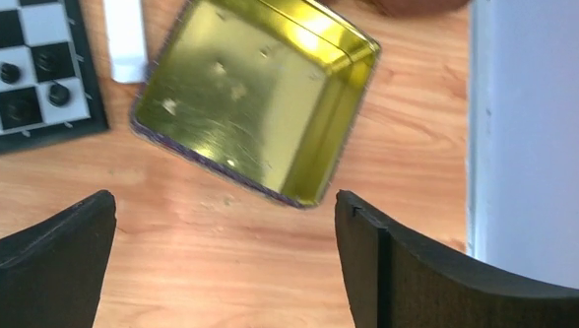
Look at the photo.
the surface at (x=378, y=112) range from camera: 45.0cm
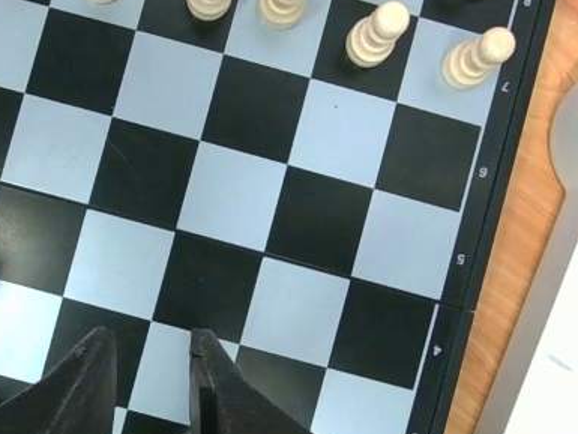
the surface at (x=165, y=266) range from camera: 22.0cm
